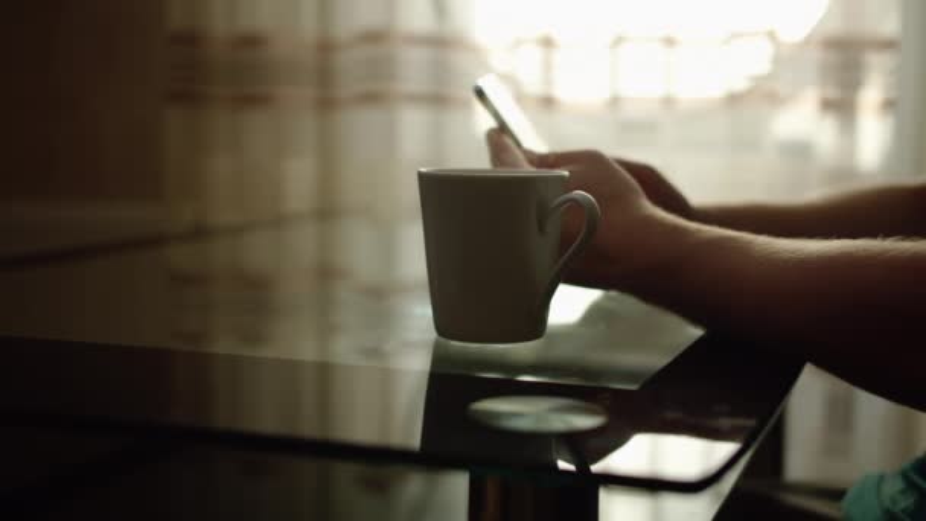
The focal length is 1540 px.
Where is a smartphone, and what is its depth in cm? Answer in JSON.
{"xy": [507, 113], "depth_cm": 114.0}
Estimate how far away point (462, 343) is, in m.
0.946
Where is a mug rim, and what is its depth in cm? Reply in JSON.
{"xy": [491, 172], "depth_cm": 92.6}
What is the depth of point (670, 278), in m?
1.024
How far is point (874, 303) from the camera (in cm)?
92.0
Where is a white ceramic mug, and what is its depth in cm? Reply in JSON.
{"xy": [497, 249], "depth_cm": 90.9}
